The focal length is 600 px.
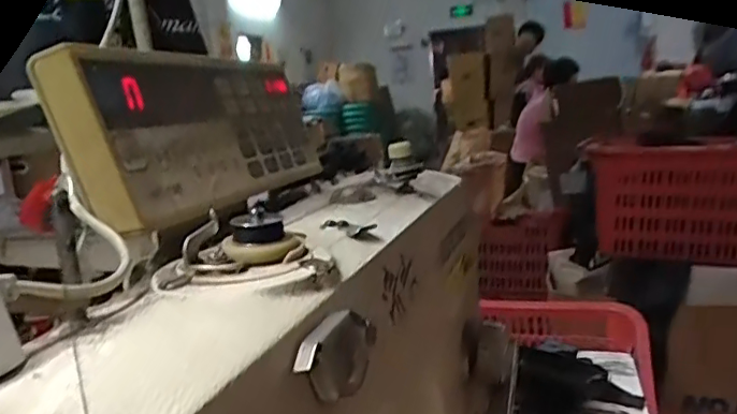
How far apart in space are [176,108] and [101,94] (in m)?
0.05

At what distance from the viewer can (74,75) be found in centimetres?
25.1

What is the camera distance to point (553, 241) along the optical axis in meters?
2.03

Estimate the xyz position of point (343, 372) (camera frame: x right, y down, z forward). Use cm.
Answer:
(-0.8, 5.2, 18.9)

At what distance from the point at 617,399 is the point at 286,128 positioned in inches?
15.35

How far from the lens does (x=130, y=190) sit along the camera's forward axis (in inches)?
10.23

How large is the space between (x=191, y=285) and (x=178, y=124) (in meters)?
0.12

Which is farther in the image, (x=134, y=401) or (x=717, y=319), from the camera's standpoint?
(x=717, y=319)

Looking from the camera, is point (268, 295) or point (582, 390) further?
point (582, 390)

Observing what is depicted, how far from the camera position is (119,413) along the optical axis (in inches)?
5.22

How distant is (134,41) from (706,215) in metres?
1.23

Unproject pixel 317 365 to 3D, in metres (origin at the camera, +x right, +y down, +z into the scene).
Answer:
(-0.015, 0.048, 0.182)

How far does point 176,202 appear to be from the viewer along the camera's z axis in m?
0.28

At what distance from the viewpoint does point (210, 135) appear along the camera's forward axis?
327 mm

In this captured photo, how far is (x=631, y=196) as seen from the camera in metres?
1.50

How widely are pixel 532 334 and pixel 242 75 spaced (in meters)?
0.78

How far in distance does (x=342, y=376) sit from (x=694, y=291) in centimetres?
145.9

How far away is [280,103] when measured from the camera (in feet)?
1.37

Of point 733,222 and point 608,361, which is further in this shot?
point 733,222

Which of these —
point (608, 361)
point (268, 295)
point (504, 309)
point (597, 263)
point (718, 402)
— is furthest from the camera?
point (597, 263)

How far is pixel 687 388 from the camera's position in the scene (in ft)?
4.86

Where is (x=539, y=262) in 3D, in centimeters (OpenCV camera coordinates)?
(53.3, 17.2, 187.0)

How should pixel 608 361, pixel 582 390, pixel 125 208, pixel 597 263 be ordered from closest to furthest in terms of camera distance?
pixel 125 208, pixel 582 390, pixel 608 361, pixel 597 263
